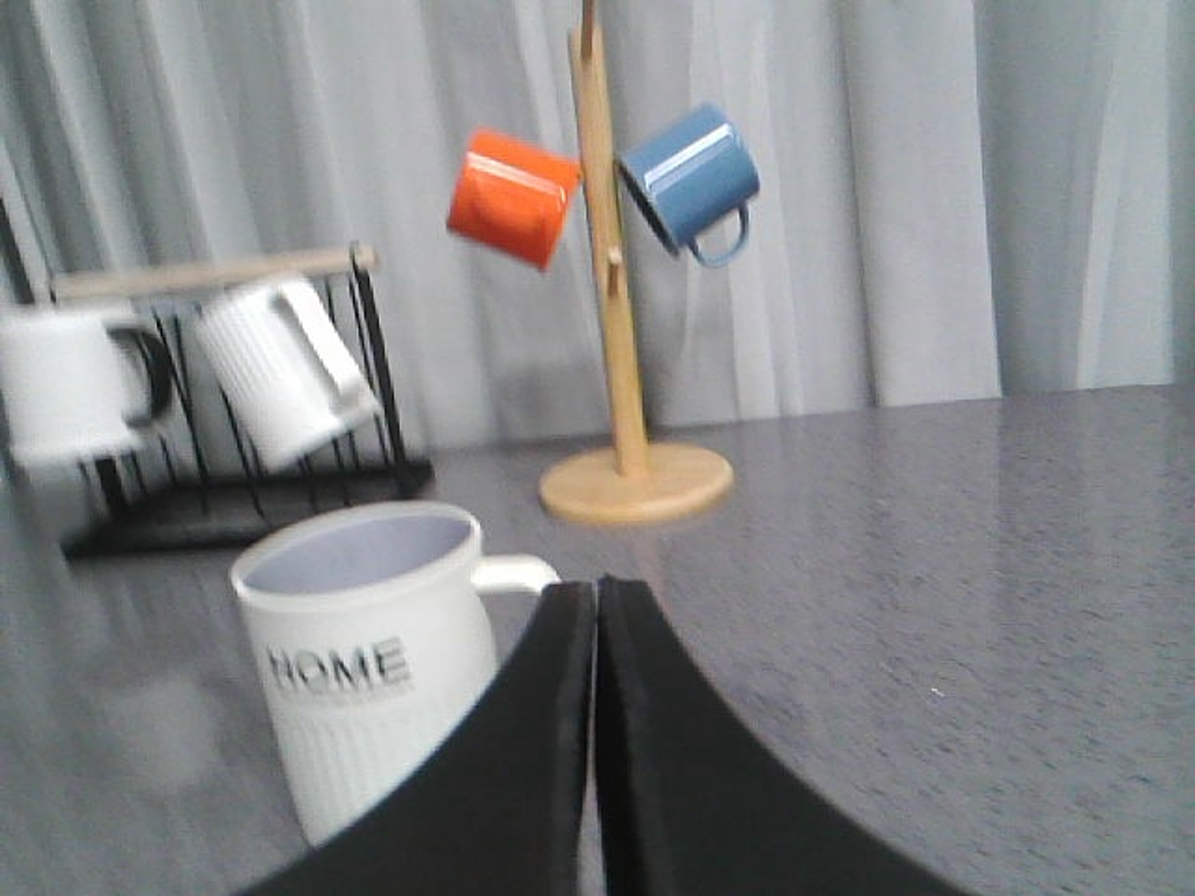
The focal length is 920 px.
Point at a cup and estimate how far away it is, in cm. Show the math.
Location: (695, 176)
Endpoints: (650, 223), (752, 160)
Span in pixels = sqrt((752 - 650)**2 + (223 - 160)**2) = 120 px
Physical span ~ 7.2 cm
Depth = focal length * physical span / span in pixels = 920 * 7.2 / 120 = 55.2 cm
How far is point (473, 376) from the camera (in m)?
0.806
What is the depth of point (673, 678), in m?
0.088
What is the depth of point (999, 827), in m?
0.290
